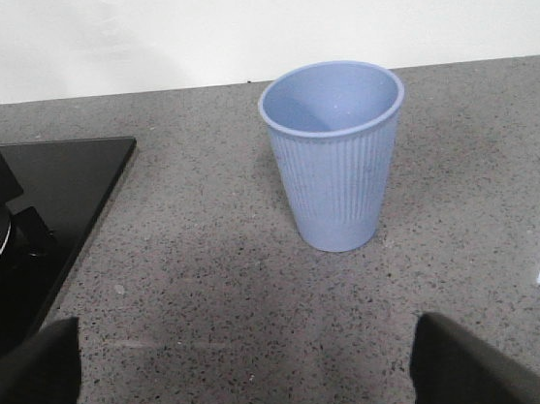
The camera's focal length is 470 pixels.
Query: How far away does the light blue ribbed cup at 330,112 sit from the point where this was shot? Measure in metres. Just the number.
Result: 0.311
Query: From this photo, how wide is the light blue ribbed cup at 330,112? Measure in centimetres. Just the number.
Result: 7.0
